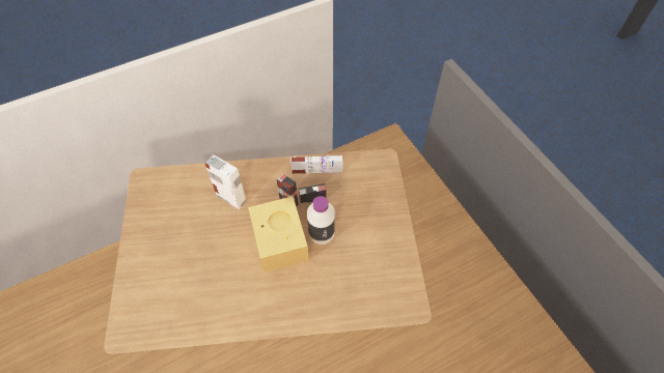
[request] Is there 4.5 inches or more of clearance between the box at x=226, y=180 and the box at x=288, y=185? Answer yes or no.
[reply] no
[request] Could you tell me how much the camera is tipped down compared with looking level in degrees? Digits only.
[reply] 57
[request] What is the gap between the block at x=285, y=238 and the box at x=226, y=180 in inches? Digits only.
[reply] 1.8
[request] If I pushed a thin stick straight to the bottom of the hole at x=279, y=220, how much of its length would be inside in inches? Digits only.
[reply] 0.3
